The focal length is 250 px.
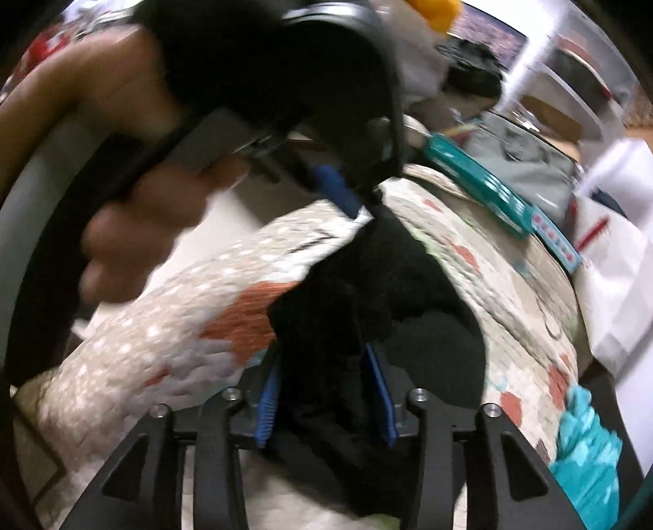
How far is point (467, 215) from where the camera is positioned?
491 mm

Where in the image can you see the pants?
(367, 277)

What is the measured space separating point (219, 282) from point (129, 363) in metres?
0.104

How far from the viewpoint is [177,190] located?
0.191ft

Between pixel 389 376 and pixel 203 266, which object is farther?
pixel 203 266

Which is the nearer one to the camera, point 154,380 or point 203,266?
point 154,380

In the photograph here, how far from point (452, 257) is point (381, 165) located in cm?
27.0

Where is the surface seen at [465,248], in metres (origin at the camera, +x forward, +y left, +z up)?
(0.383, -0.247, 0.058)

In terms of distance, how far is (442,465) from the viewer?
47 millimetres

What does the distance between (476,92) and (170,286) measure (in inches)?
44.67

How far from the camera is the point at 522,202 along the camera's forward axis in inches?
18.15

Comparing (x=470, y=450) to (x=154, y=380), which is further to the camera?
(x=154, y=380)

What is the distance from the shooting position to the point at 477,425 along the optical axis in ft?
0.201

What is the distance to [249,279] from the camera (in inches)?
8.30

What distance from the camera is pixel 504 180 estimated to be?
55.4cm

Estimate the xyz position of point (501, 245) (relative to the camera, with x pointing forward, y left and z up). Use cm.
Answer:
(46.9, -41.3, 8.3)

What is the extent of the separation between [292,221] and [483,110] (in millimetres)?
1001

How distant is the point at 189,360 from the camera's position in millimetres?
147
